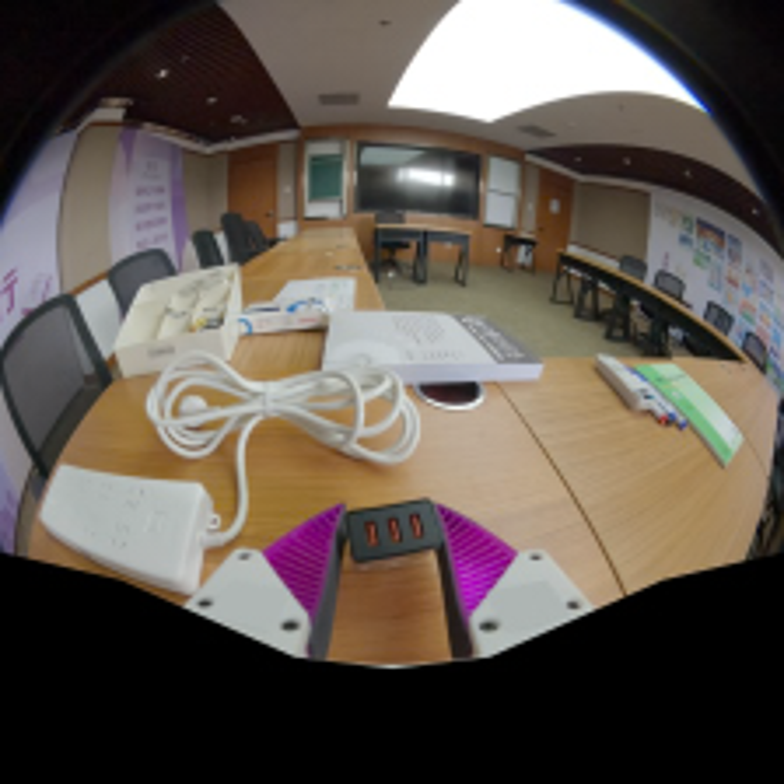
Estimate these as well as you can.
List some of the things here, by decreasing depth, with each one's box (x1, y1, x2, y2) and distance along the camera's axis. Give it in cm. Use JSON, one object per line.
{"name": "black desk", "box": [500, 234, 536, 273], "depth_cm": 500.8}
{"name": "wooden door", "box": [536, 168, 574, 273], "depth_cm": 473.7}
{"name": "large black screen", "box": [357, 144, 480, 220], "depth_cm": 431.2}
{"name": "black office chair", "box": [374, 210, 410, 276], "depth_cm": 430.0}
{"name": "green chalkboard", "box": [308, 154, 343, 200], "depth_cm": 411.2}
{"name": "wooden door", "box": [228, 144, 276, 238], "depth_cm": 382.4}
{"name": "black desk", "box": [371, 224, 469, 287], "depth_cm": 337.9}
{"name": "black office chair", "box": [602, 256, 648, 343], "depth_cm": 262.2}
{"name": "black office chair", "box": [245, 220, 280, 256], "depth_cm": 248.1}
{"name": "black office chair", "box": [220, 214, 259, 266], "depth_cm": 202.4}
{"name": "black office chair", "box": [192, 231, 224, 270], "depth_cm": 142.1}
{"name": "white book", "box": [322, 312, 542, 385], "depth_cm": 38.9}
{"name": "white cardboard box", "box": [116, 266, 242, 378], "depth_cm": 33.8}
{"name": "white power strip", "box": [469, 550, 592, 658], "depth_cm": 6.9}

